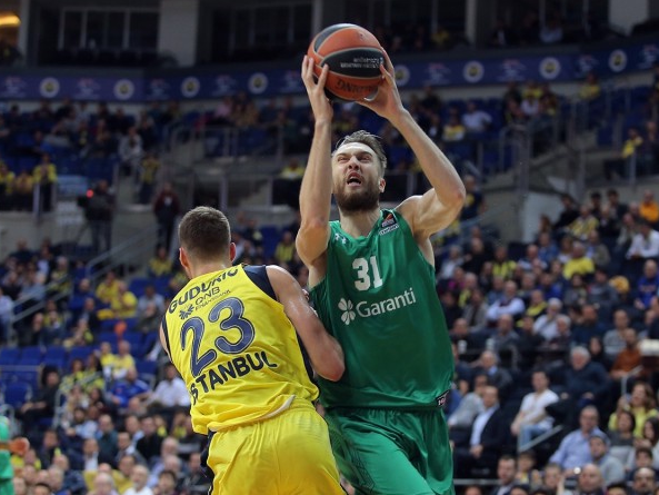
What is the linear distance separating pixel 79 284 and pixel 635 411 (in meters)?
14.4

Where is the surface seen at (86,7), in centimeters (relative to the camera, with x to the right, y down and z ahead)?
(-658, -649, 3581)

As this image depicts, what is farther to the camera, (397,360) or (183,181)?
(183,181)

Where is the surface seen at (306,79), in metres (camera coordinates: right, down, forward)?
(-0.11, -0.79, 6.22)

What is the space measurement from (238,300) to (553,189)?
20.3 m

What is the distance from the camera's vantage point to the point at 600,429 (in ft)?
50.6

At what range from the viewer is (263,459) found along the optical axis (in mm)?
5804

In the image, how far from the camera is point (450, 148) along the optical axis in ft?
86.4

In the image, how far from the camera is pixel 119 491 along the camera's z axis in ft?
53.8

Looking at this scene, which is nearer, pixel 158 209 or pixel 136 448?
pixel 136 448

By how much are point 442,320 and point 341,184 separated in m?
0.84

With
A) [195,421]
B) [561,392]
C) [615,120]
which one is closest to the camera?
[195,421]

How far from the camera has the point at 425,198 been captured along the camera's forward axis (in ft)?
21.3

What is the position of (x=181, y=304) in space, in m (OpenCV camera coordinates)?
(-0.69, 0.27, 6.21)

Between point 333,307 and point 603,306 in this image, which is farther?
point 603,306

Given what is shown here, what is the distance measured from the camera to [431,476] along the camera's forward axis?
20.9ft

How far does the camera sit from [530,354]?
17.6 metres

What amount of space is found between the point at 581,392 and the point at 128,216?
15.7 m

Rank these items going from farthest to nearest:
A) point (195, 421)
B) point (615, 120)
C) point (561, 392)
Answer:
1. point (615, 120)
2. point (561, 392)
3. point (195, 421)

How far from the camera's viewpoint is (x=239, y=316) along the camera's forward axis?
19.5ft

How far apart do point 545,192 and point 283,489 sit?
20300 mm

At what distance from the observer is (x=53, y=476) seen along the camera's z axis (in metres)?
15.5

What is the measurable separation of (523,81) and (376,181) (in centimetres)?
2350
